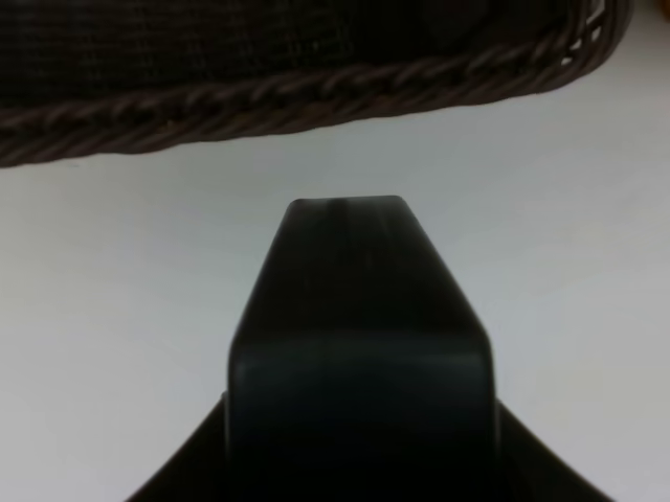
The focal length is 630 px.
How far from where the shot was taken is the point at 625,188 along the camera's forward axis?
0.267 m

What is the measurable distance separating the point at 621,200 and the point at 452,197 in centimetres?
7.0

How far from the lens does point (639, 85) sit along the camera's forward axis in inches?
10.39

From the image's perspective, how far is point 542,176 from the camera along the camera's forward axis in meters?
0.265

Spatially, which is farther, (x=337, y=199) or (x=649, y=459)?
(x=649, y=459)

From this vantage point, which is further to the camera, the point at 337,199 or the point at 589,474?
the point at 589,474

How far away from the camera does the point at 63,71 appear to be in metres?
0.232

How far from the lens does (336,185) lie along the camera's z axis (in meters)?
0.262

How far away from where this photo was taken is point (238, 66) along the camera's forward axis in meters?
0.233

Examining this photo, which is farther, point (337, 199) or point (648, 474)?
point (648, 474)

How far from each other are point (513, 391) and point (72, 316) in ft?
0.608

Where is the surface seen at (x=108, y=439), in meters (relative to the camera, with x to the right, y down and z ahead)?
(-0.093, 0.080, 0.266)

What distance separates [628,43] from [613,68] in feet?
0.038

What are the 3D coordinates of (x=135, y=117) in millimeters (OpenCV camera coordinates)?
(-49, -32, 160)

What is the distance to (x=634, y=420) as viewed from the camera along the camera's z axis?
275 millimetres

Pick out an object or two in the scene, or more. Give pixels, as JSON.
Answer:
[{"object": "bottle", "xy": [356, 315]}]

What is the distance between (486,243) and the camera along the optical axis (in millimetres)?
266

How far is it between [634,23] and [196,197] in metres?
0.192
